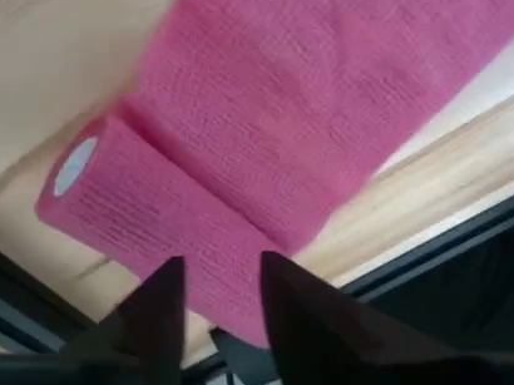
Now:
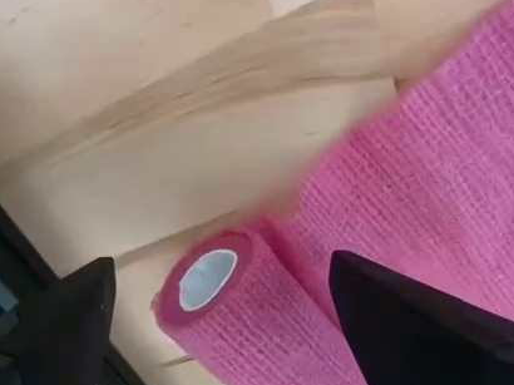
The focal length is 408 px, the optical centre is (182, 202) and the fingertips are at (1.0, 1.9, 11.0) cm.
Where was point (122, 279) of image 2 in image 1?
[7, 193]
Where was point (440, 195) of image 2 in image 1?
[270, 49]
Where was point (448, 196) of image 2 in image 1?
[277, 50]
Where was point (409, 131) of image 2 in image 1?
out of view
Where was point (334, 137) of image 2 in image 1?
[165, 9]
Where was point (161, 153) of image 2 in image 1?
[6, 56]
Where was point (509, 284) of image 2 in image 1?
[351, 125]
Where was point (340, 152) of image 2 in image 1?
[174, 24]
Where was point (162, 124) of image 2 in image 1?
out of view
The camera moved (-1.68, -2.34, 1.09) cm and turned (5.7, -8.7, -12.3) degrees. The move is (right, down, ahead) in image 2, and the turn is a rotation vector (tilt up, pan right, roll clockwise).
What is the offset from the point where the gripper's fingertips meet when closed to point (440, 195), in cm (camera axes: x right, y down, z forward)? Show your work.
Match in image 1: (270, 49)
Lens distortion: small
Without the rotation = (270, 49) rotated by (-5.7, 8.7, 12.3) degrees = (361, 116)
Shift in x = 361 − 440 = -79 px
Pixels from centre = 361 − 182 = 179 px
Depth = (focal length × move right − pixels from centre × move ahead) / shift = (408 × (-1.68) − 179 × 1.09) / (-79) = (-685.44 − 195.11) / (-79) = -880.55 / (-79) = 11.1 cm
Right of the camera = (x − centre x) × depth / focal length = (440 − 182) × 11.1 / 408 = 7.0 cm
Down from the camera = (y − centre y) × depth / focal length = (195 − 202) × 11.1 / 408 = -0.2 cm
From the fingertips = (right, down, depth) − fingertips = (7.0, -0.2, 11.1) − (1.0, 1.9, 11.0) = (6.0, -2.1, 0.1) cm
Between the fingers? no
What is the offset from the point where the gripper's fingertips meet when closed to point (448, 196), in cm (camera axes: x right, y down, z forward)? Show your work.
Match in image 1: (277, 50)
Lens distortion: small
Without the rotation = (277, 50) rotated by (-5.7, 8.7, 12.3) degrees = (368, 118)
Shift in x = 368 − 448 = -80 px
Pixels from centre = 368 − 182 = 186 px
Depth = (focal length × move right − pixels from centre × move ahead) / shift = (408 × (-1.68) − 186 × 1.09) / (-80) = (-685.44 − 202.74) / (-80) = -888.18 / (-80) = 11.1 cm
Right of the camera = (x − centre x) × depth / focal length = (448 − 182) × 11.1 / 408 = 7.2 cm
Down from the camera = (y − centre y) × depth / focal length = (196 − 202) × 11.1 / 408 = -0.2 cm
From the fingertips = (right, down, depth) − fingertips = (7.2, -0.2, 11.1) − (1.0, 1.9, 11.0) = (6.2, -2.1, 0.1) cm
Between the fingers? no
